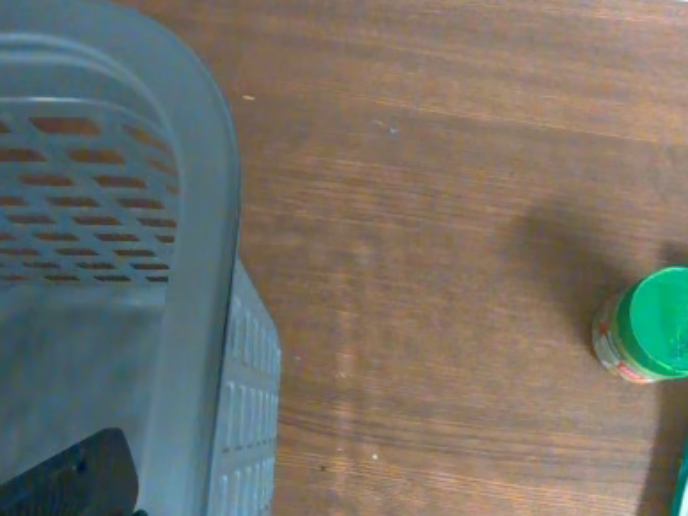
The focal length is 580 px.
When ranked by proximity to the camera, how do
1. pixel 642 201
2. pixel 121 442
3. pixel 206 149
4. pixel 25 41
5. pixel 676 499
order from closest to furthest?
pixel 121 442
pixel 206 149
pixel 25 41
pixel 676 499
pixel 642 201

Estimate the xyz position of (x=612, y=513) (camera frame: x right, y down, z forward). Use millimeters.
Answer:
(186, 178, 378)

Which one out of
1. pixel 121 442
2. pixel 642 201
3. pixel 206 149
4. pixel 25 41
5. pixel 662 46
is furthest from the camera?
pixel 662 46

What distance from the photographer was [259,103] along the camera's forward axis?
0.503m

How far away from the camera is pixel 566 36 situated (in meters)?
0.489

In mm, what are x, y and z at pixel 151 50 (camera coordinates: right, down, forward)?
(-59, -64, 187)

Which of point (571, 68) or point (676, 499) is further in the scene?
point (571, 68)

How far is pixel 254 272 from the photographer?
1.510 ft

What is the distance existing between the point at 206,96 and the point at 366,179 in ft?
0.981

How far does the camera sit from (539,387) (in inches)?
16.07

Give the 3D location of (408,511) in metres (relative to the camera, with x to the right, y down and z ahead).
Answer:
(0.045, 0.176, 0.397)

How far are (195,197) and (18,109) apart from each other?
0.340 feet

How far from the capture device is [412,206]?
461mm

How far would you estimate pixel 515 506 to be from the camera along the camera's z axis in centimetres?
38.8

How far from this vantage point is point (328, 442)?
1.367 ft

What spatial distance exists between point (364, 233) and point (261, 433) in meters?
0.178

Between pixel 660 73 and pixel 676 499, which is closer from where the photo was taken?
pixel 676 499

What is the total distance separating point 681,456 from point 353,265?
27.9 cm

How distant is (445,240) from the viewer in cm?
44.9

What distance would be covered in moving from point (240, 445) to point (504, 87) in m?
0.360

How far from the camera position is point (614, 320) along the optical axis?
36.0cm

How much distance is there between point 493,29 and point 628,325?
0.299 m

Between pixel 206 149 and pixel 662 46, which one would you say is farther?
pixel 662 46
